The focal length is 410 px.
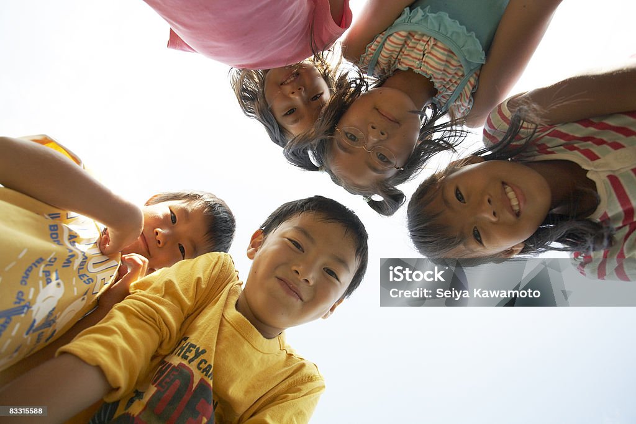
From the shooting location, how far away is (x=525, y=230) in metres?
0.75

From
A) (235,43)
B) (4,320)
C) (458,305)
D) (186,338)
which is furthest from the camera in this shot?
(458,305)

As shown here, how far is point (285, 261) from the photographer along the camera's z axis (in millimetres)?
748

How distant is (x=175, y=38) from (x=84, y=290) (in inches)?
24.6

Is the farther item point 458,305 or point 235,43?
point 458,305

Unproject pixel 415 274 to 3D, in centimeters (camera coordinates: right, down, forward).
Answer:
(26, 17, 109)

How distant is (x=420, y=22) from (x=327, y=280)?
0.60 m

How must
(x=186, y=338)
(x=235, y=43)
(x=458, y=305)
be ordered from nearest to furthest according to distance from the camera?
1. (x=186, y=338)
2. (x=235, y=43)
3. (x=458, y=305)

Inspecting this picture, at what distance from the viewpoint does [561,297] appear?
109 cm

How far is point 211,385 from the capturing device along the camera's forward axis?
0.64 meters

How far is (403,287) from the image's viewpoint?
44.3 inches

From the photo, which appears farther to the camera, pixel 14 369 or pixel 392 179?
pixel 392 179

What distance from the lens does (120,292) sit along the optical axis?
2.51 feet

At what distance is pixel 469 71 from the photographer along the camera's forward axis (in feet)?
3.01

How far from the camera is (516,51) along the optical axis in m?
0.89

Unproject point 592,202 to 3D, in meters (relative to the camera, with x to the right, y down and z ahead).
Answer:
(0.50, -0.02, 0.75)

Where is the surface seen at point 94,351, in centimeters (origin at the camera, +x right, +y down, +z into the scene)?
(-30, 18, 55)

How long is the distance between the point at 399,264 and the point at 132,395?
702 mm

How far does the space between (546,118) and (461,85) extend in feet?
0.72

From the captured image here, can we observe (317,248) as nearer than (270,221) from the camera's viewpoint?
Yes

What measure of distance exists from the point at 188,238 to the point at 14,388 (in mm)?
488

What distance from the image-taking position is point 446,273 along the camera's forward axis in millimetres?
1032

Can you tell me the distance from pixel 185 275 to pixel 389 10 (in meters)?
0.72
